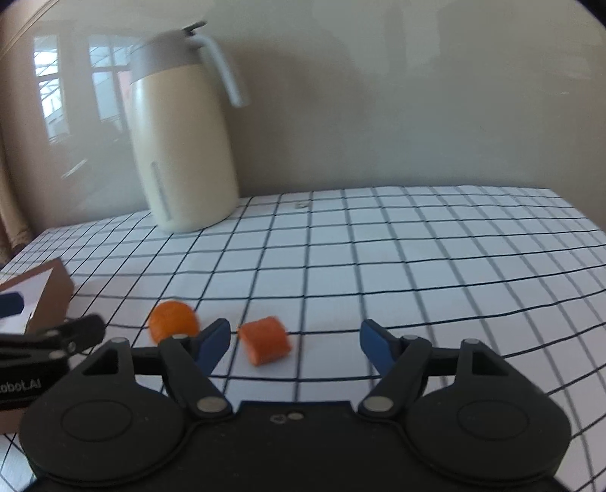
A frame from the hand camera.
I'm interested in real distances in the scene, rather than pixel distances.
As the crow flies, pixel (194, 105) to pixel (110, 58) is 26.3 cm.
When pixel (92, 324) and pixel (333, 237) are compared by distance to the camera, the closer is pixel (92, 324).
From where the picture was taken, pixel (227, 212) is about 36.7 cm away.
